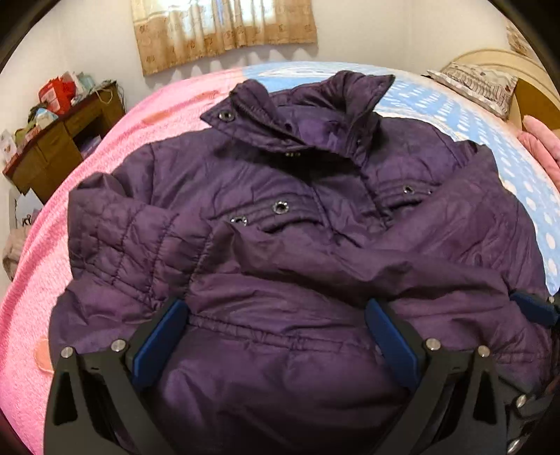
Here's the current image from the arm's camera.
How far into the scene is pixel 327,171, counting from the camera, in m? 0.152 m
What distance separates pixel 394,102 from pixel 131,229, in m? 0.504 m
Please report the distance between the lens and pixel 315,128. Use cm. 18.2 cm
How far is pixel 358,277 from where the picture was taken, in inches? 3.8 in
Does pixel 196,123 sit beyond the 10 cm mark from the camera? Yes
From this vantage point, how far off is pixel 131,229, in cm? 11.3 cm
